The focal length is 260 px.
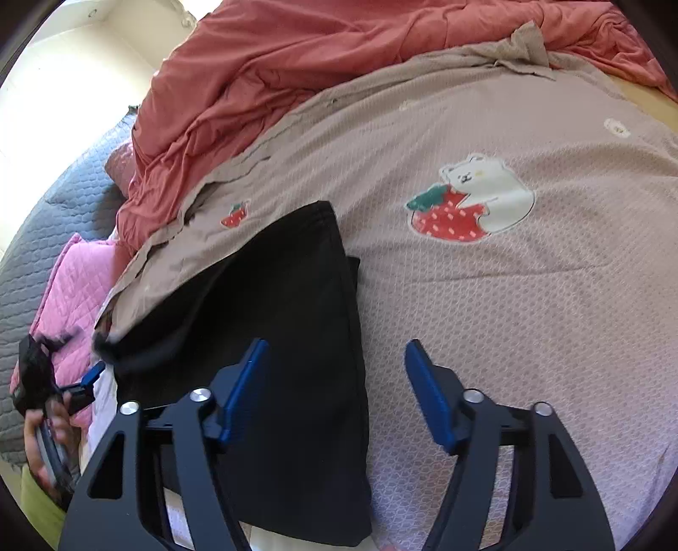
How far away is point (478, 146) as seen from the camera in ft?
0.599

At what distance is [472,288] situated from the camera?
0.452 ft

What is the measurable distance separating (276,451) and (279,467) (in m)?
0.012

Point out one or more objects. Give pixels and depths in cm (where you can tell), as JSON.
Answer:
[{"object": "large strawberry", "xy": [450, 220], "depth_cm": 16.5}, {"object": "rumpled salmon-red blanket", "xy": [339, 55], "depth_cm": 30.8}, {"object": "pink quilted pillow", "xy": [63, 288]}, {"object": "black garment", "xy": [296, 321], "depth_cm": 18.0}, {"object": "grey quilted cover", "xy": [51, 211]}]

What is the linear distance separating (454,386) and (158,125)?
2.305ft

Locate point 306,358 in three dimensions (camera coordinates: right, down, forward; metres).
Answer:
(-0.019, 0.051, 0.163)

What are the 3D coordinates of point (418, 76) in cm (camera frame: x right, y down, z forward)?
(11.8, -28.9, 27.5)

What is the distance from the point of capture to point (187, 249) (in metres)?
0.398

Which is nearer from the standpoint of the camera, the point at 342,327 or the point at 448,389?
the point at 448,389

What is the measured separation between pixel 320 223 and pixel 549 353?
181 millimetres

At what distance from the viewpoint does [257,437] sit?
5.71 inches

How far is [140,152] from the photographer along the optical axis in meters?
0.485

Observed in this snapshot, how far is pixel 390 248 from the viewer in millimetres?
185

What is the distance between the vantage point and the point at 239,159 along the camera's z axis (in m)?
0.430

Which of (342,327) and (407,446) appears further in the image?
(342,327)

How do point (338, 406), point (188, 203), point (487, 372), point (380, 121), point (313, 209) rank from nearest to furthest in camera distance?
point (487, 372)
point (338, 406)
point (313, 209)
point (380, 121)
point (188, 203)

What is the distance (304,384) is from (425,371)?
8.9 centimetres

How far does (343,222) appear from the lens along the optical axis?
22.4cm
